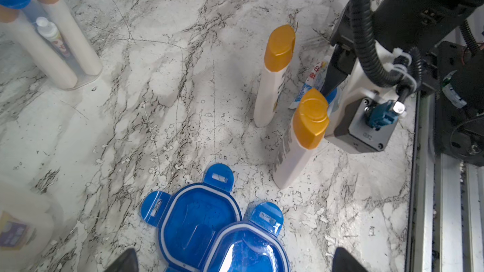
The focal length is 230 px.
* **viewer distance to the open tub at (x=1, y=225):** 17.2 cm.
* **left or right the open tub at (x=1, y=225):** Left.
